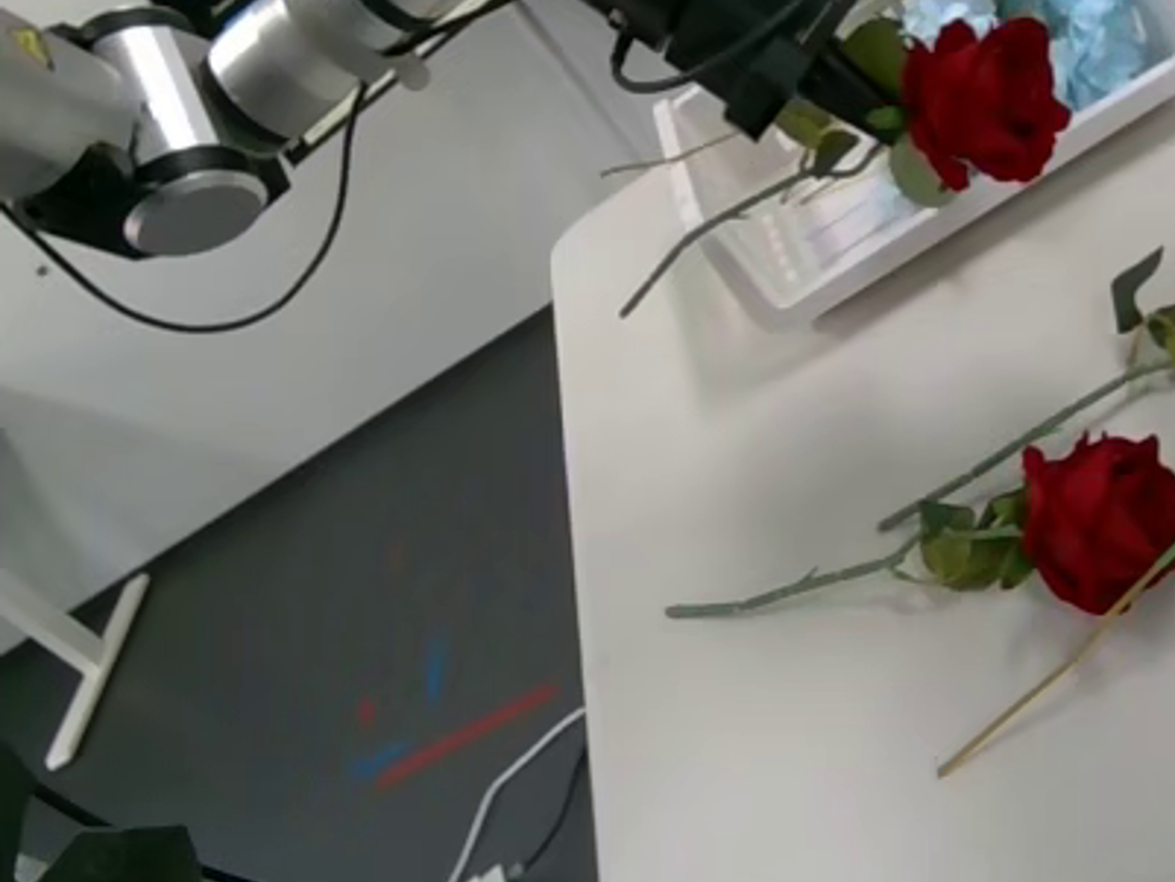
A grasp on the red rose @ x=1097, y=525 requires a jaw opening of about 8 cm.
The image puts the red rose @ x=1097, y=525 at a depth of 50 cm.
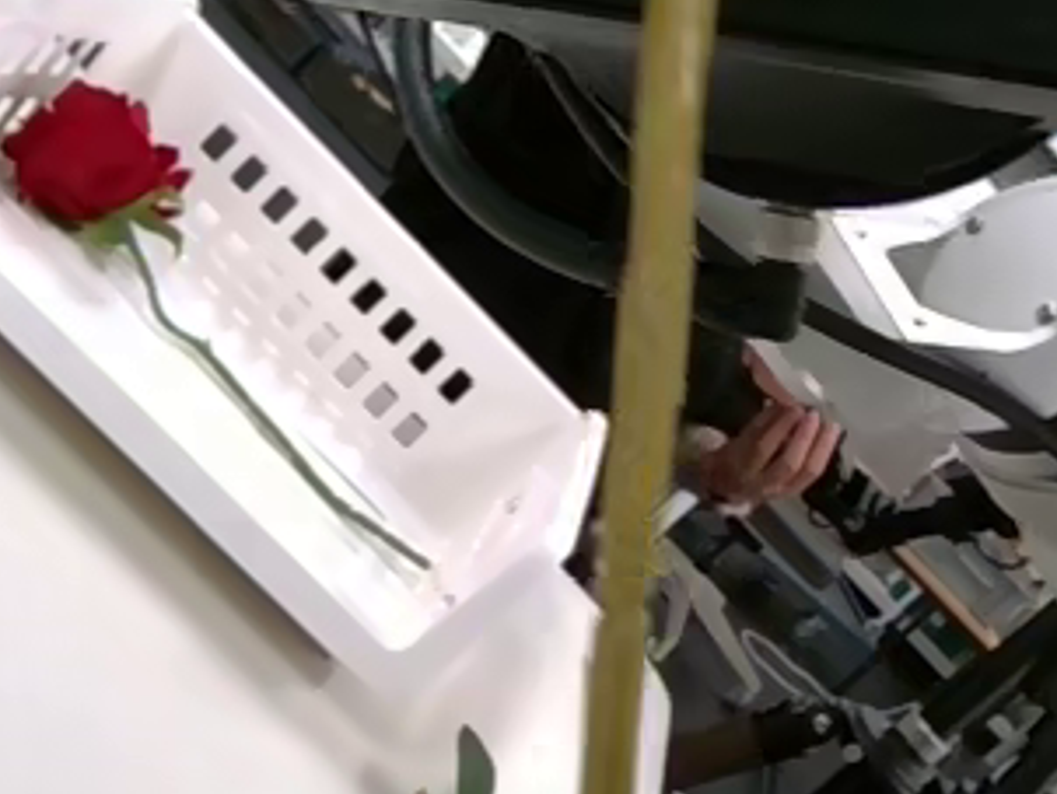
A grasp on the deep-red fabric rose requires a jaw opening of about 7 cm.
The image puts the thin green stem at a depth of 72 cm.
